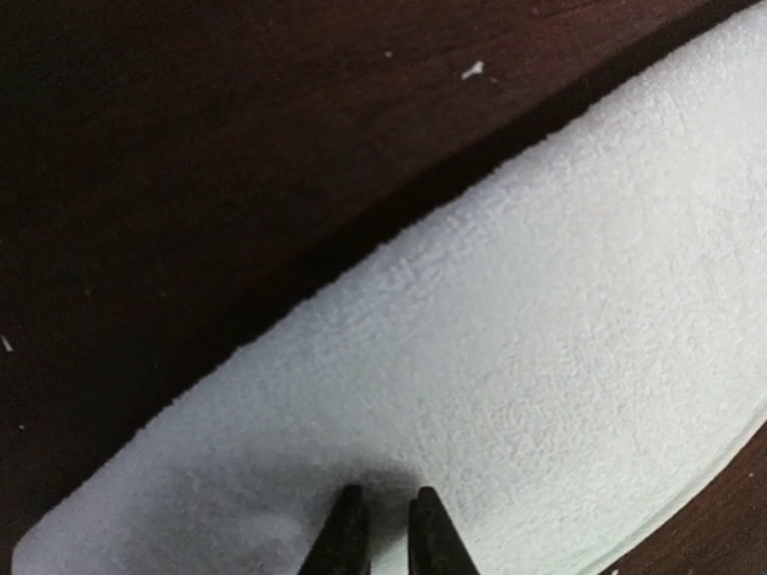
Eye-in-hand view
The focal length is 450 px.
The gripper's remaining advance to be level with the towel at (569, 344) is 1.7 cm.
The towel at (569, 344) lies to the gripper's right.
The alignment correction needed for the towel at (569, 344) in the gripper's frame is 4.0 cm to the right and 3.4 cm up.
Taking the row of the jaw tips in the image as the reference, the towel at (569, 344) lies above it.
